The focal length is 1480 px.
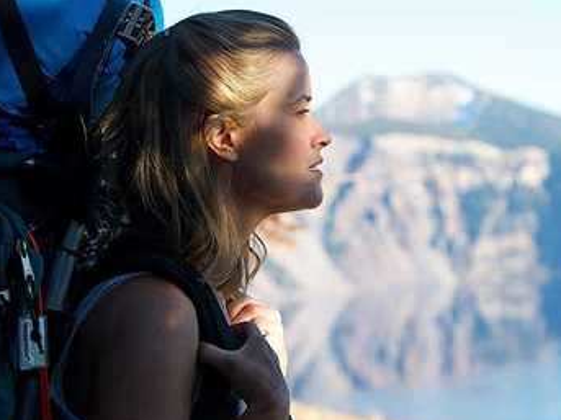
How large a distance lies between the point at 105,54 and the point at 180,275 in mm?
437

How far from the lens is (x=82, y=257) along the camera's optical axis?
2.21 meters

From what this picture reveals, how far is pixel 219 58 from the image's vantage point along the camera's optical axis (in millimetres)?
2208

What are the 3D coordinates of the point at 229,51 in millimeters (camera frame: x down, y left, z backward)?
(-238, 76, -2211)

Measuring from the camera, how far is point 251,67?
221cm

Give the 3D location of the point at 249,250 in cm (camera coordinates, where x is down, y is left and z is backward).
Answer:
(6, 5, -237)

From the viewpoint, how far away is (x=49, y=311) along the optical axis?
2.13 m

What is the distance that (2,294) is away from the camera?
1.91 m

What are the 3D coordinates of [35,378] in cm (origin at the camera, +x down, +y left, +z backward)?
(22, 32, -197)

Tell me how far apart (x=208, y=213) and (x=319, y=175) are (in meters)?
0.20

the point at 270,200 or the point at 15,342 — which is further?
the point at 270,200

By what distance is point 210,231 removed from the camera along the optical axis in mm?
2183

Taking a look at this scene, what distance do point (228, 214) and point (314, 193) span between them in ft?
0.48

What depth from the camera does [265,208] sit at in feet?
7.54

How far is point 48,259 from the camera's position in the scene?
86.7 inches

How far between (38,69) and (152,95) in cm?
17

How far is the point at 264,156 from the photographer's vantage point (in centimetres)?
226

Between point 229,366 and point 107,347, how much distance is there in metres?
0.17

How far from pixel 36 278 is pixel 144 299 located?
5.7 inches

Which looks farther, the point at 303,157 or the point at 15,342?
the point at 303,157
